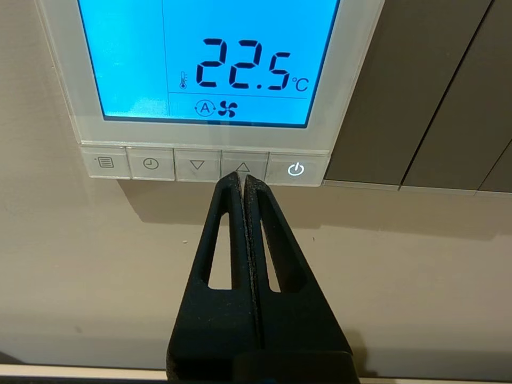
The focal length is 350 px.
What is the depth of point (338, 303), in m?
0.226
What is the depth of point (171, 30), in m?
0.091
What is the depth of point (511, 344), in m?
0.263
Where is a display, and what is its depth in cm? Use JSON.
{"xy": [205, 62], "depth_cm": 9.8}
